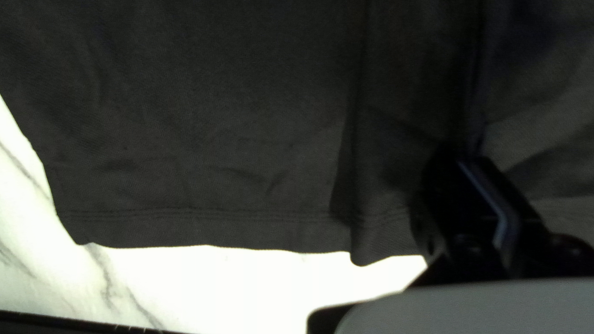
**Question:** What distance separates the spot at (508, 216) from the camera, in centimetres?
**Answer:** 12.0 cm

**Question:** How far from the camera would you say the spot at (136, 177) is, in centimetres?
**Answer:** 18.2 cm

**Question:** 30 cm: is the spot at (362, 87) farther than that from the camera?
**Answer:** No

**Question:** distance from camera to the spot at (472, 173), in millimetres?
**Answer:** 139 mm

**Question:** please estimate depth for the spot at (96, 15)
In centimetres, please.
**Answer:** 14.0 cm

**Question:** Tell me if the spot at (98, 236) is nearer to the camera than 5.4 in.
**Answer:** No

